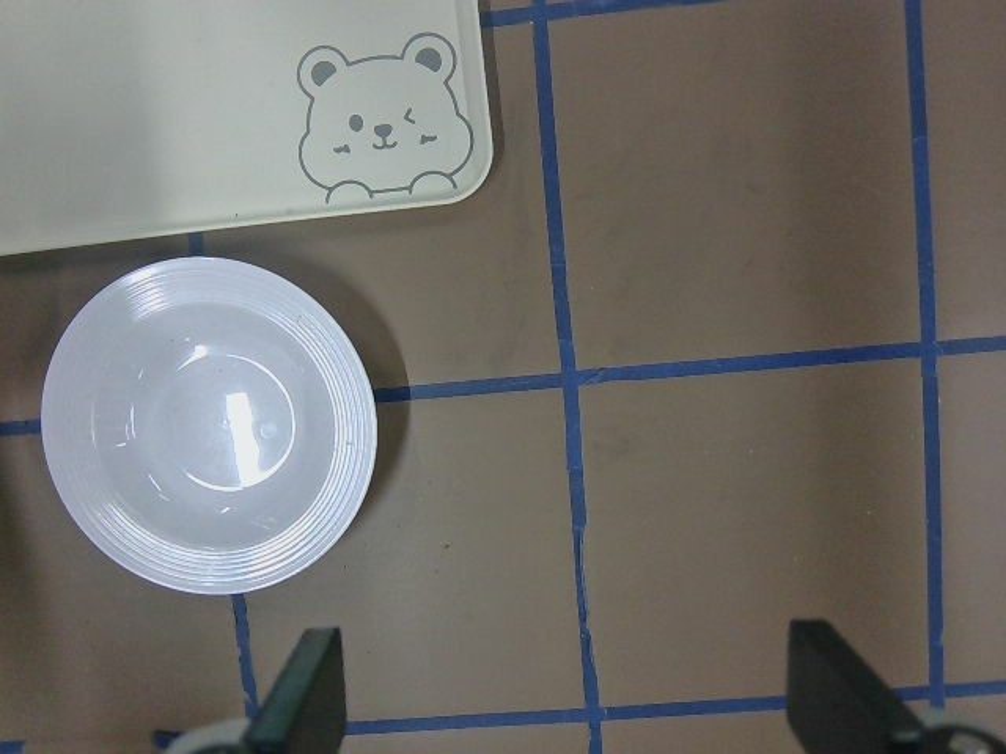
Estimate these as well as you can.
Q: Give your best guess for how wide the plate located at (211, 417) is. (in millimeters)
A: 221 millimeters, roughly.
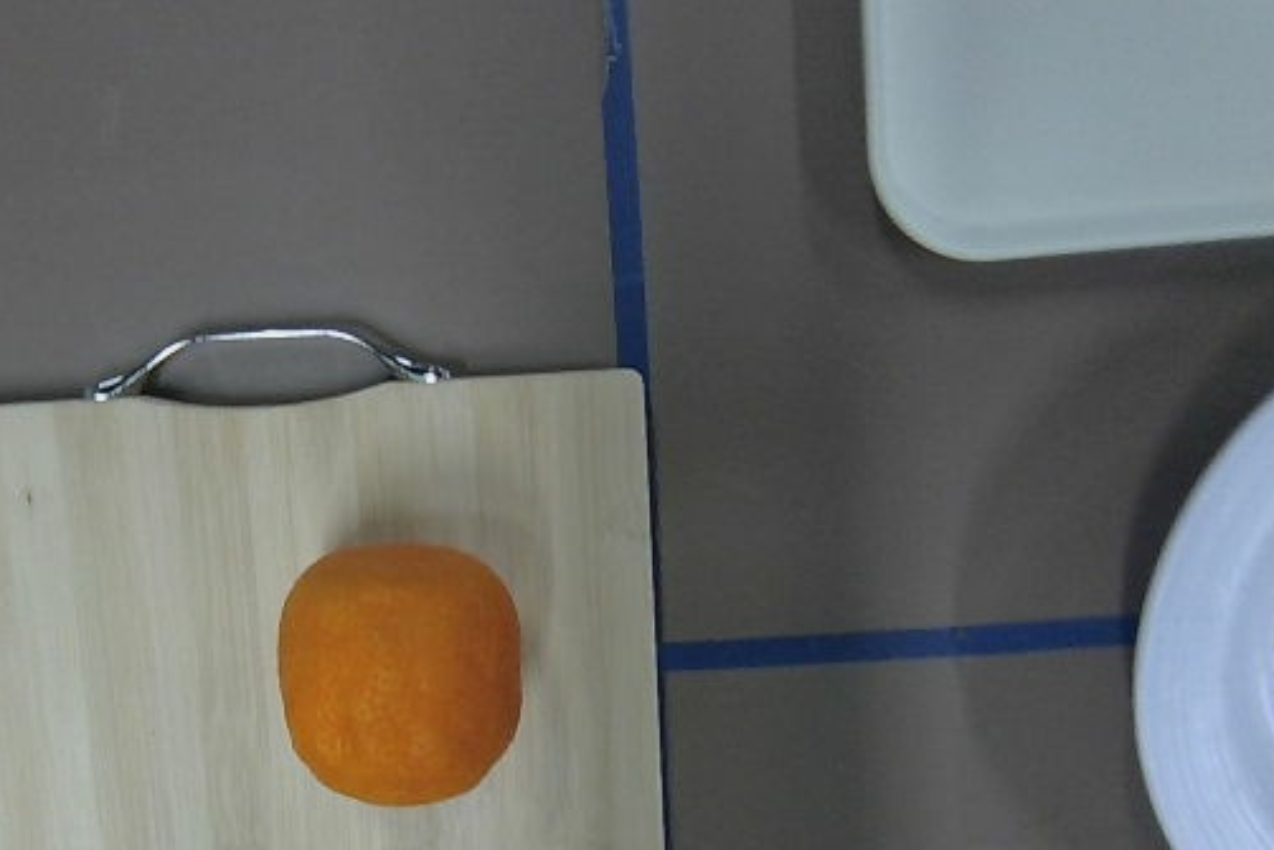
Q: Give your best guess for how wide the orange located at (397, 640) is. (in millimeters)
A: 66 millimeters, roughly.
